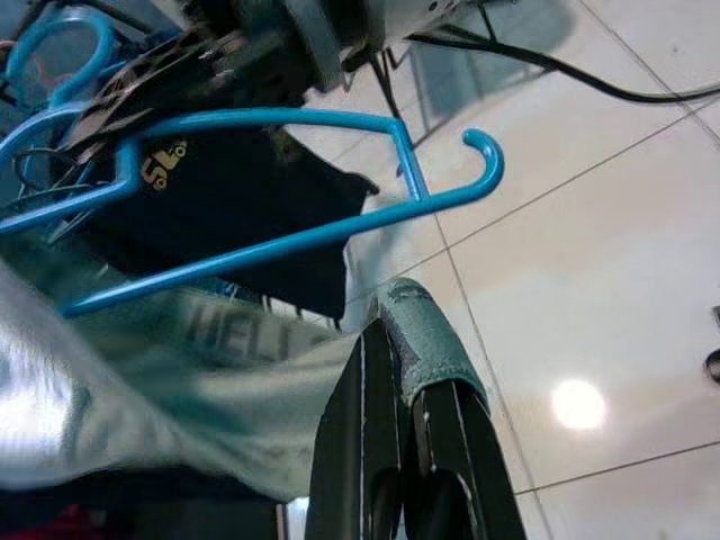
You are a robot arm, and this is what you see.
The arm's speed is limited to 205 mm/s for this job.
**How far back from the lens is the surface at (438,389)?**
0.075 m.

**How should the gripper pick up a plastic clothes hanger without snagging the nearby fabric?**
Grasp its free hook and lift slowly.

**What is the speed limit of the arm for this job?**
205 mm/s

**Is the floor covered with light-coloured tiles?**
Yes, the floor is covered with light-coloured tiles.

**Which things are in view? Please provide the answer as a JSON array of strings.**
["blue clothes hangers", "dark fabric with yellow print", "pale fabric with lettering", "black cable", "tiled floor", "black gripper fingers"]

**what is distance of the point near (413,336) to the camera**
I'd estimate 0.085 m.

